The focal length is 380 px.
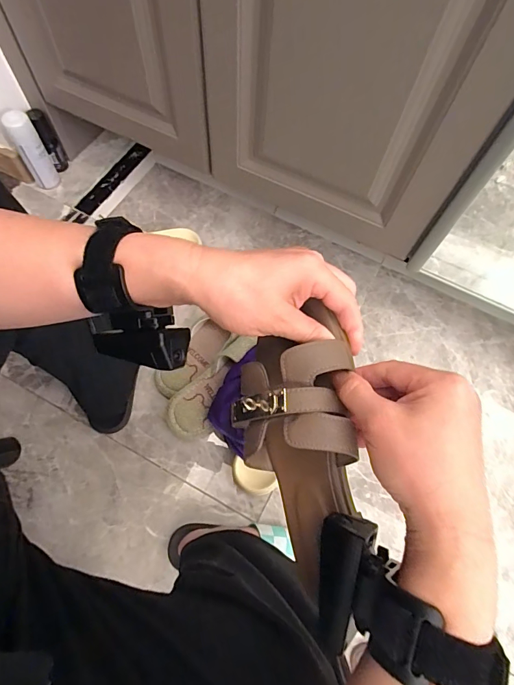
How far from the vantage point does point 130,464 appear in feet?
2.186

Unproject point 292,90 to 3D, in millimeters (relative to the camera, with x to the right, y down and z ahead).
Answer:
(62, -440, 670)

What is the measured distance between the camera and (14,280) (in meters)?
0.244

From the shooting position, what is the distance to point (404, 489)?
20.2 cm

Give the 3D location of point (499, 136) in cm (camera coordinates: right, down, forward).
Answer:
(28.5, -24.2, 45.1)

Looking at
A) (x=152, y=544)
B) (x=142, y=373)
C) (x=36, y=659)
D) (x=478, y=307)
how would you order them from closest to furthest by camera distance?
(x=36, y=659)
(x=152, y=544)
(x=142, y=373)
(x=478, y=307)

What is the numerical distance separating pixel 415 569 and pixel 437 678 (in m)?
0.041

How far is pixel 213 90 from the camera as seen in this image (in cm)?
62.9

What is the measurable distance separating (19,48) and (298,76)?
55.9cm

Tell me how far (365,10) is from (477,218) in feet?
1.724

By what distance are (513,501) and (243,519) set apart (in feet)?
1.567

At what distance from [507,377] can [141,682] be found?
0.791 m

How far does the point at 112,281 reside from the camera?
24.2cm

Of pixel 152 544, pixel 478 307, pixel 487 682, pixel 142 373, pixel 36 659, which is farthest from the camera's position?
pixel 478 307

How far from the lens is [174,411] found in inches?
26.12

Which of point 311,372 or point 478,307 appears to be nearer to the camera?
point 311,372

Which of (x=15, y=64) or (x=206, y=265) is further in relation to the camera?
(x=15, y=64)

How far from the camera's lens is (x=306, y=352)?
25.2 centimetres

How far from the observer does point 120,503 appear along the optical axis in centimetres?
64.2

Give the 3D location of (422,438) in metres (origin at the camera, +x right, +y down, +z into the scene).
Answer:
(0.088, 0.051, 0.203)

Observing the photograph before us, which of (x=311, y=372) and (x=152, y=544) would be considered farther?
(x=152, y=544)

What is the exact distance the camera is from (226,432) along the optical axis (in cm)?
63.8

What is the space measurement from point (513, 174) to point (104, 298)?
1131mm
